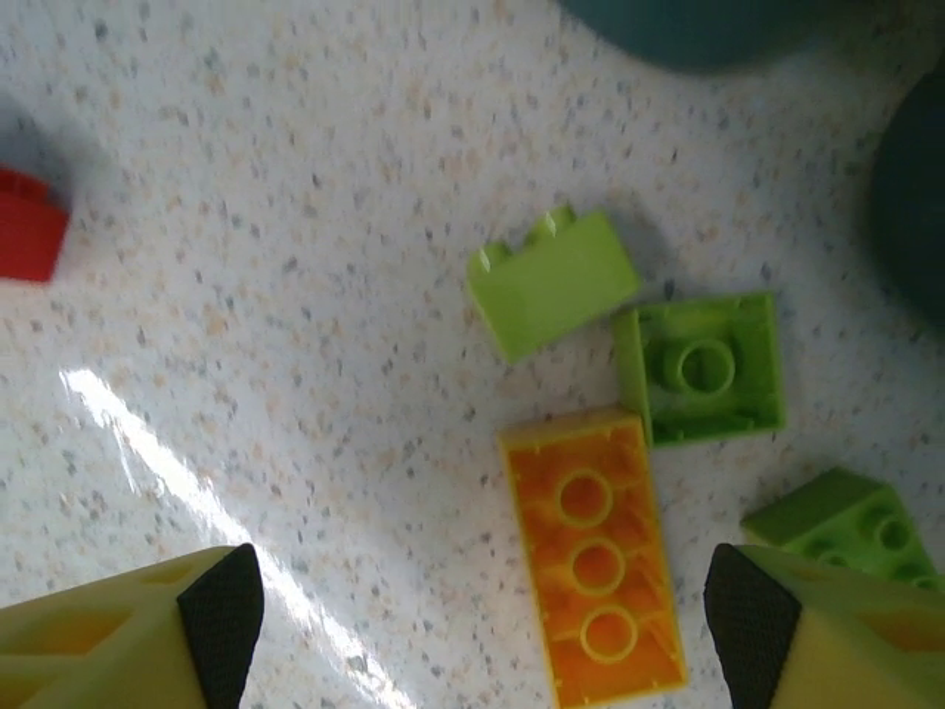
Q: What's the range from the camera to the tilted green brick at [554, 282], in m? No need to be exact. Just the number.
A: 0.12
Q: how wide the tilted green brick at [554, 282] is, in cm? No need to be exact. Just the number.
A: 3
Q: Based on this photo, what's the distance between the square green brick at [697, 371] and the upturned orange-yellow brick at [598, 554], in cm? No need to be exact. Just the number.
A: 5
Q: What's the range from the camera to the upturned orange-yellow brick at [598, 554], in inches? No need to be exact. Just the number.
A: 5
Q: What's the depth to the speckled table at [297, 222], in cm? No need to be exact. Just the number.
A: 14
